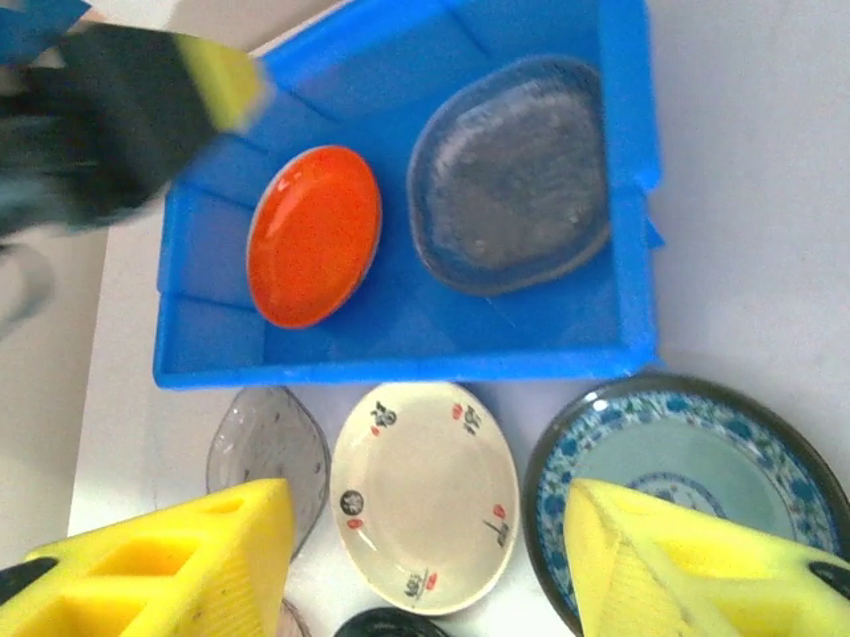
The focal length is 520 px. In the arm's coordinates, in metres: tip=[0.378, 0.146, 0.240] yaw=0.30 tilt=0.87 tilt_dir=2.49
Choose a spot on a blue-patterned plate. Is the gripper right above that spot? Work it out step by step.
Blue-patterned plate: pixel (692, 443)
Going straight down, the gripper lands at: (666, 456)
Gap right in the image ≈ 0.013 m
Gap up in the image ≈ 0.006 m
Image right, in the arm's axes = (cos(yaw), sin(yaw)) = (cos(0.30), sin(0.30)) = (0.955, 0.296)
Image up, in the arm's axes = (-sin(yaw), cos(yaw)) = (-0.296, 0.955)
Move = gap right × image right + gap up × image up = 0.013 × (0.955, 0.296) + 0.006 × (-0.296, 0.955) = (0.011, 0.010) m
Target = tip + move = (0.378, 0.146) + (0.011, 0.010) = (0.389, 0.156) m
Distance to move = √(0.011² + 0.010²) = 0.015 m
Lined up (within 0.02 m)? 0.015 < 0.02, so yes
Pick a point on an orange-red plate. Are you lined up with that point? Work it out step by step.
Orange-red plate: pixel (314, 235)
Going straight down, the gripper lands at: (666, 456)
Gap right in the image ≈ -0.253 m
Gap up in the image ≈ 0.169 m
Image right, in the arm's axes = (cos(yaw), sin(yaw)) = (cos(0.30), sin(0.30)) = (0.955, 0.296)
Image up, in the arm's axes = (-sin(yaw), cos(yaw)) = (-0.296, 0.955)
Move = gap right × image right + gap up × image up = -0.253 × (0.955, 0.296) + 0.169 × (-0.296, 0.955) = (-0.292, 0.087) m
Target = tip + move = (0.378, 0.146) + (-0.292, 0.087) = (0.086, 0.233) m
Distance to move = √((-0.292)² + 0.087²) = 0.305 m
Lined up (within 0.02 m)? 0.305 ≥ 0.02, so no
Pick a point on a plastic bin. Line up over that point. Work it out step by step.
Plastic bin: pixel (361, 80)
Going straight down, the gripper lands at: (666, 456)
Gap right in the image ≈ -0.181 m
Gap up in the image ≈ 0.268 m
Image right, in the arm's axes = (cos(yaw), sin(yaw)) = (cos(0.30), sin(0.30)) = (0.955, 0.296)
Image up, in the arm's axes = (-sin(yaw), cos(yaw)) = (-0.296, 0.955)
Move = gap right × image right + gap up × image up = -0.181 × (0.955, 0.296) + 0.268 × (-0.296, 0.955) = (-0.252, 0.202) m
Target = tip + move = (0.378, 0.146) + (-0.252, 0.202) = (0.126, 0.348) m
Distance to move = √((-0.252)² + 0.202²) = 0.323 m
Lined up before moving (within 0.02 m)? 0.323 ≥ 0.02, so no
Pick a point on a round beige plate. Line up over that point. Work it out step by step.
Round beige plate: pixel (423, 474)
Going straight down, the gripper lands at: (666, 456)
Gap right in the image ≈ -0.156 m
Gap up in the image ≈ -0.018 m
Image right, in the arm's axes = (cos(yaw), sin(yaw)) = (cos(0.30), sin(0.30)) = (0.955, 0.296)
Image up, in the arm's axes = (-sin(yaw), cos(yaw)) = (-0.296, 0.955)
Move = gap right × image right + gap up × image up = -0.156 × (0.955, 0.296) + (-0.018) × (-0.296, 0.955) = (-0.144, -0.063) m
Target = tip + move = (0.378, 0.146) + (-0.144, -0.063) = (0.234, 0.083) m
Distance to move = √((-0.144)² + (-0.063)²) = 0.157 m
Lined up before moving (within 0.02 m)? 0.157 ≥ 0.02, so no
